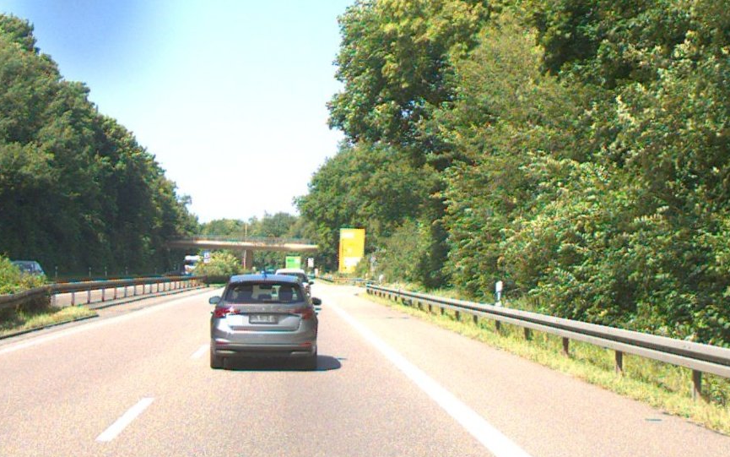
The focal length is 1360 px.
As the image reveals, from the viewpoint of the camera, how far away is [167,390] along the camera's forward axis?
1728 centimetres

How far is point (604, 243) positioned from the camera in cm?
2757

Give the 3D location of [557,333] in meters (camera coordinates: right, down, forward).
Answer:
(3.92, 2.04, 27.85)

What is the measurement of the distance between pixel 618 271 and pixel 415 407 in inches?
456

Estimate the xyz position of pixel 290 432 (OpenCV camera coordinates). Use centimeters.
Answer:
(-71, 185, 1290)

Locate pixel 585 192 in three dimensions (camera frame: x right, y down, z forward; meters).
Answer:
(4.56, -0.71, 28.35)

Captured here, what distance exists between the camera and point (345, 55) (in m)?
55.7

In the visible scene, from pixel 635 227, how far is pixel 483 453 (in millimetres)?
13716

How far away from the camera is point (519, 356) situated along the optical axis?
24.6 meters

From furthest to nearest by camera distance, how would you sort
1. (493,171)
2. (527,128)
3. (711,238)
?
(493,171) > (527,128) > (711,238)

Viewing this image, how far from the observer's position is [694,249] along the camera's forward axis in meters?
20.6

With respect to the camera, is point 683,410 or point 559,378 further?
point 559,378

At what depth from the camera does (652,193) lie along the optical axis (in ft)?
76.5

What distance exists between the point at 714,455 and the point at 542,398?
5.23 metres

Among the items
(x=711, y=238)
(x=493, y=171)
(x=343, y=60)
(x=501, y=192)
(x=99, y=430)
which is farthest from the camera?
(x=343, y=60)

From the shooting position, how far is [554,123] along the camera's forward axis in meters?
31.3

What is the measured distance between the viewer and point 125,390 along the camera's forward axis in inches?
677

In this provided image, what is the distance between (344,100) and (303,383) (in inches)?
1467

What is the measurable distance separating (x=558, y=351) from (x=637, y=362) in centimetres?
399

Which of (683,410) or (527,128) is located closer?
(683,410)

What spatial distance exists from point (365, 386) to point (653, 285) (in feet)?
27.5

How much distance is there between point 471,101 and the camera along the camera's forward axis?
43.5m
